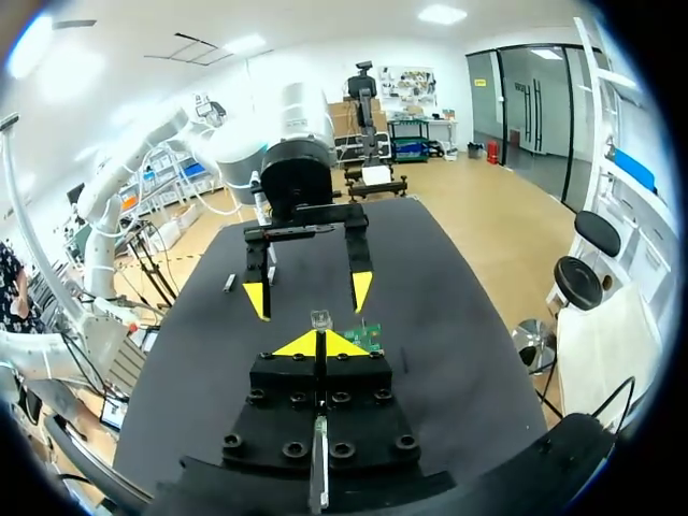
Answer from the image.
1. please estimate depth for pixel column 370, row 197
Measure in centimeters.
Approx. 240.5 cm
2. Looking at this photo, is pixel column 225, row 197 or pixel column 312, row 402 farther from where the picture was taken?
Pixel column 225, row 197
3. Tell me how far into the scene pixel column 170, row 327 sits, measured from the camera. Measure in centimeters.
Approx. 39.0 cm
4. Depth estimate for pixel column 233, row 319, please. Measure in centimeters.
Approx. 39.6 cm
